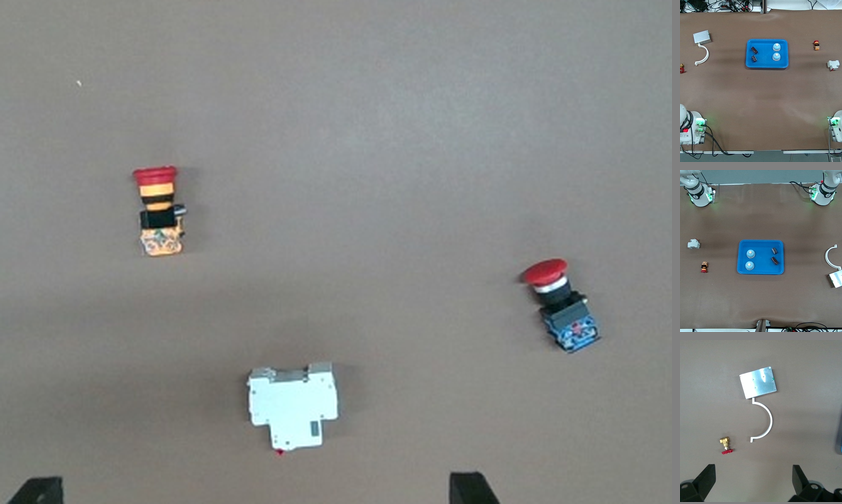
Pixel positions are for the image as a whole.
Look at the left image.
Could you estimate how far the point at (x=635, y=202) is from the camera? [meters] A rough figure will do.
0.60 m
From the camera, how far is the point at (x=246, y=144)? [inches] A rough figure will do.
23 in
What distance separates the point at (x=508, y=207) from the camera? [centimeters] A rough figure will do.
60 cm
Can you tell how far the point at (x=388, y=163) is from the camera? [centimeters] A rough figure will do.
59 cm
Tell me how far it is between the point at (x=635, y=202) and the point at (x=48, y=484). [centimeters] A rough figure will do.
58 cm
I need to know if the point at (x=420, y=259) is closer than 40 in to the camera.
yep
